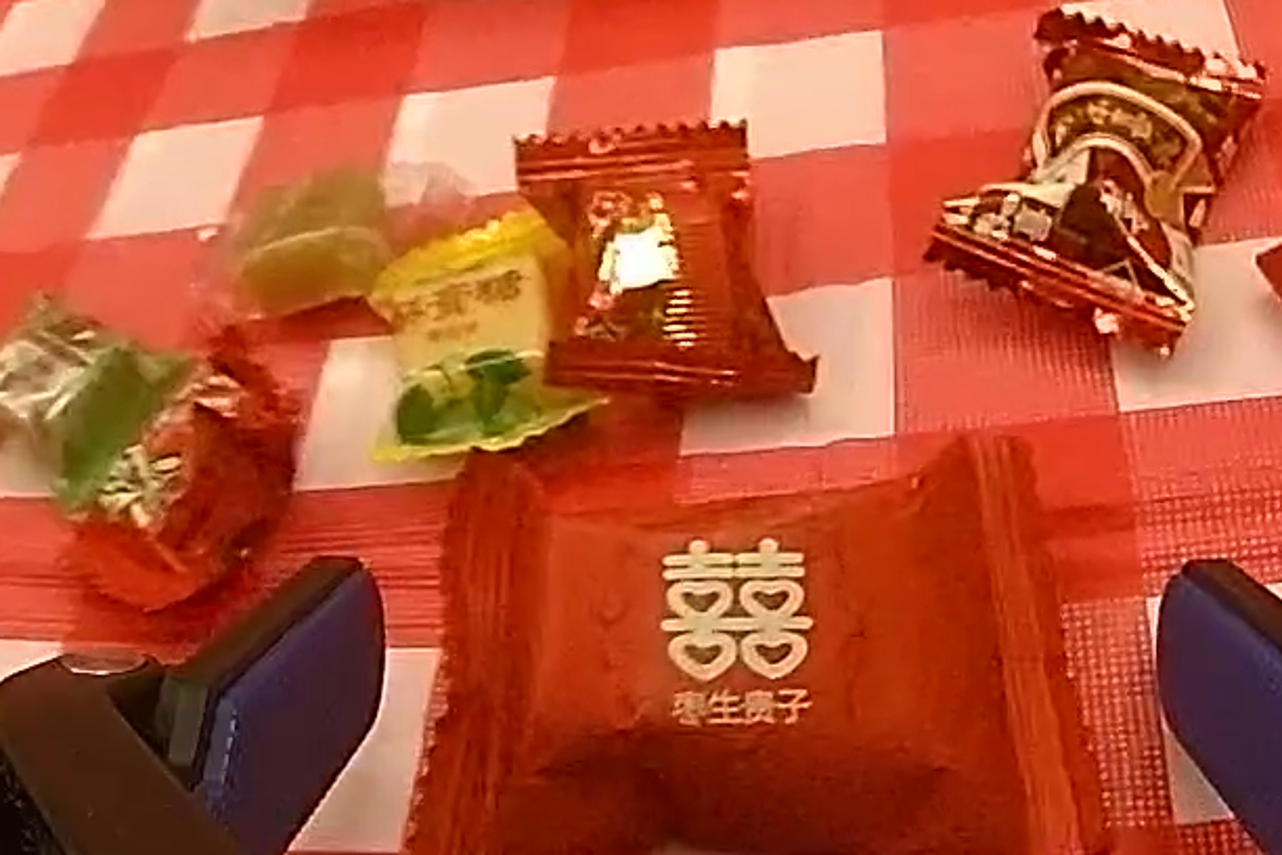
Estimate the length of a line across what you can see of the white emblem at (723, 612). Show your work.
Actual size ≈ 1.4 cm
Endpoints: (665, 612), (807, 612)
Apparent size = 807 − 665 = 142 px
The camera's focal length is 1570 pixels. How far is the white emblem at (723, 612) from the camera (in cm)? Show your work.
Distance from the camera = focal length × actual size ÷ apparent size = 1570 × 1.4 ÷ 142 = 15.5 cm
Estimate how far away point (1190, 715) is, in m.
0.125
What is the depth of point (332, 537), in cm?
19.5
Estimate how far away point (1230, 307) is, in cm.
19.6
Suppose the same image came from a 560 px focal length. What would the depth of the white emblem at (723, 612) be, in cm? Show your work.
Distance from the camera = focal length × actual size ÷ apparent size = 560 × 1.4 ÷ 142 = 5.5 cm
